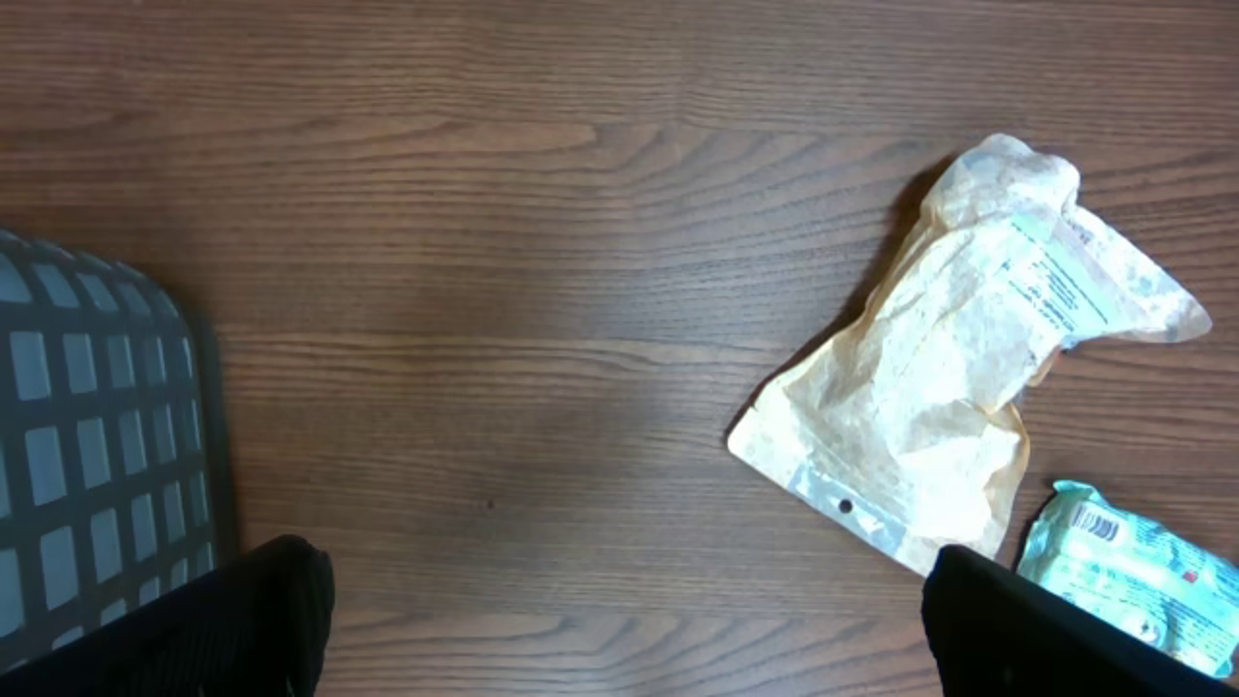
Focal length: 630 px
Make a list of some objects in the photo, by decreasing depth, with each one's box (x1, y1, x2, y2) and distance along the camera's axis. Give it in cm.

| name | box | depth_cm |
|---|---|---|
| teal plastic packet | [1016, 480, 1239, 678] | 34.8 |
| crumpled white plastic bag | [728, 134, 1210, 575] | 33.1 |
| gray plastic basket | [0, 230, 234, 672] | 24.5 |

